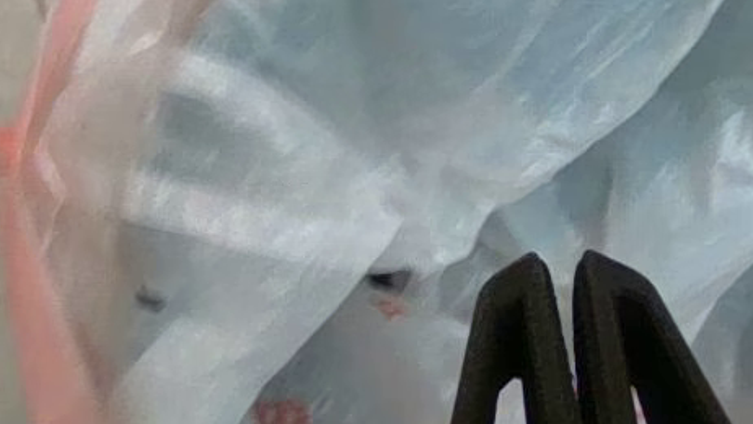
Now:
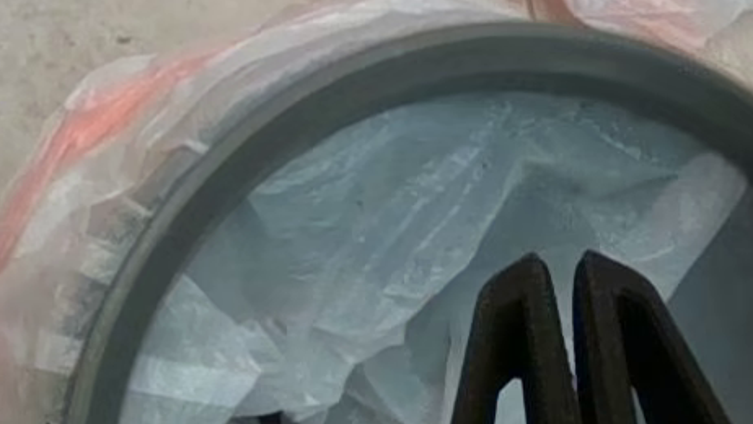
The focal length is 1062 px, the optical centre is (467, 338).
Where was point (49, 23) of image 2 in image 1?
out of view
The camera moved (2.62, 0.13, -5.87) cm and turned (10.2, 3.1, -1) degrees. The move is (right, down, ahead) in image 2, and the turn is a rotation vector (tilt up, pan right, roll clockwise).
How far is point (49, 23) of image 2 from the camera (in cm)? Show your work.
Same point in image 1: out of view, so can't triangulate
Depth ≈ 52.7 cm
